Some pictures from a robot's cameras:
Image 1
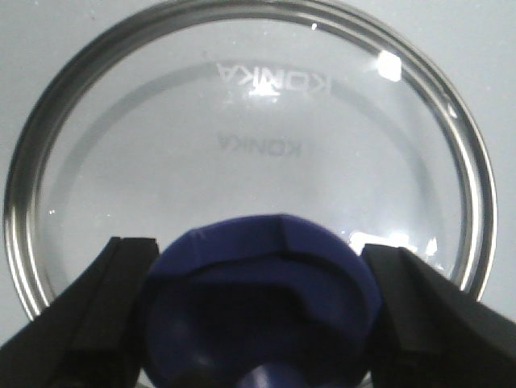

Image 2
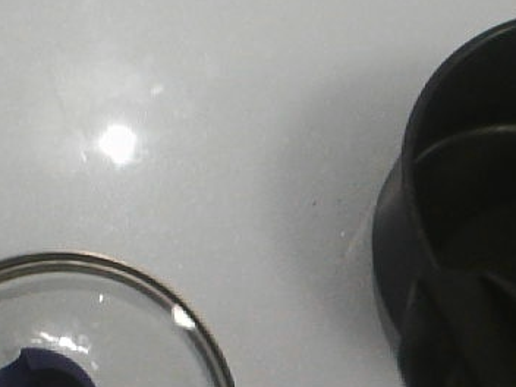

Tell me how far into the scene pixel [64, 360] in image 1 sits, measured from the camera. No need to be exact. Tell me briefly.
I'd say 68 millimeters.

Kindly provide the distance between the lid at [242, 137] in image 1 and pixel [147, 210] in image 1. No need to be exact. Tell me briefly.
They're about 50 millimeters apart.

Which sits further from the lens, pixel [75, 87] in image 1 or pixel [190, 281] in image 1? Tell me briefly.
It would be pixel [75, 87] in image 1.

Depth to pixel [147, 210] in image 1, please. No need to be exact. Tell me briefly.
Maybe 165 millimeters.

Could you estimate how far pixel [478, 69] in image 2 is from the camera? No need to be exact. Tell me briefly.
332 millimeters.

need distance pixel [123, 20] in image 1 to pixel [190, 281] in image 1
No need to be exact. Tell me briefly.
Estimated: 101 millimeters.

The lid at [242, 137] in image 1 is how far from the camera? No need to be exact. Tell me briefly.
The depth is 161 millimeters.

